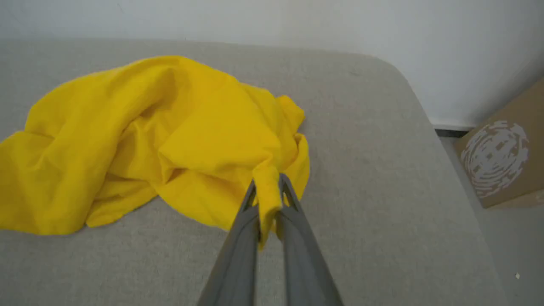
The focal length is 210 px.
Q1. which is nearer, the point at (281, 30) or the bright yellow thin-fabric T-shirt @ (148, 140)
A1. The bright yellow thin-fabric T-shirt @ (148, 140).

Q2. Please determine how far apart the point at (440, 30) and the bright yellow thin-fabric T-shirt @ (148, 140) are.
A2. 60.6 centimetres.

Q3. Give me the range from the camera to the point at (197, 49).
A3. 34.7 centimetres.

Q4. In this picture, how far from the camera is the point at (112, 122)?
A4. 16.8 centimetres.

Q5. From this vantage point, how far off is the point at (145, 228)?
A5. 18.5 centimetres.

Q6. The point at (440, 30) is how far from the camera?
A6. 44.2 centimetres.

